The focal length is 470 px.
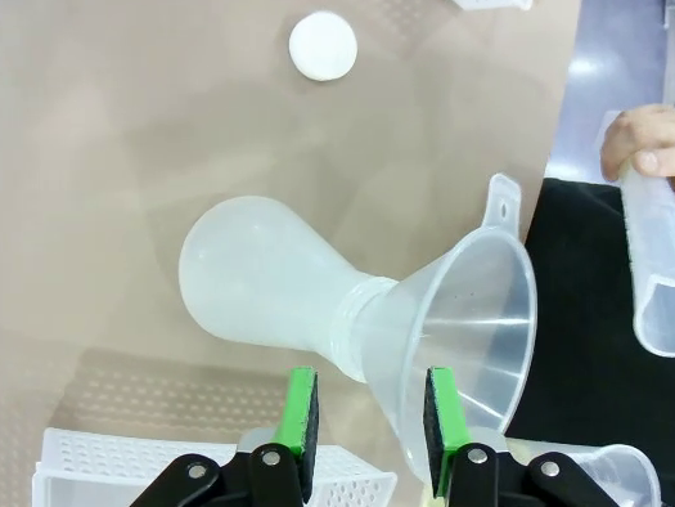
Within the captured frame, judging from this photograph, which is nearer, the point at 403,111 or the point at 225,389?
the point at 225,389

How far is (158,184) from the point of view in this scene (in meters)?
0.296

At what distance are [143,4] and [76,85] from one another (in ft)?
0.232

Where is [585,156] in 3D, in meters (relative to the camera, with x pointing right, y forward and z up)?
(1.248, 2.101, 0.507)

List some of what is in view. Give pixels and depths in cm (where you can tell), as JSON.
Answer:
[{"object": "small clear beaker", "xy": [610, 471]}, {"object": "funnel", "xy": [476, 310], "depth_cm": 18.6}, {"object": "flask", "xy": [262, 287]}]

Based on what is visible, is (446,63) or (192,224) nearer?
(192,224)

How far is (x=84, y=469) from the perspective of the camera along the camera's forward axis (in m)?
0.230

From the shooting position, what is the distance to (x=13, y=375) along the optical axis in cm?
25.3

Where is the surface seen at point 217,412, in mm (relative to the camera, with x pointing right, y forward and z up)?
(-95, 344, -123)

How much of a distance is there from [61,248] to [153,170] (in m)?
0.080

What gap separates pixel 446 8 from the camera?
407mm

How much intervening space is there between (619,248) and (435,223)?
0.702ft

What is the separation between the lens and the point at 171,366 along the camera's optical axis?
1.045 ft

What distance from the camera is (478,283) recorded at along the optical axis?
0.586 feet

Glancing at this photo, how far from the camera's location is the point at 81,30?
0.811 ft

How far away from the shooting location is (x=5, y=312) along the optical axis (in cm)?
24.7

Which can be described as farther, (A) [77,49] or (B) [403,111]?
(B) [403,111]

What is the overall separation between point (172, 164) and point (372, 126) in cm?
16.9
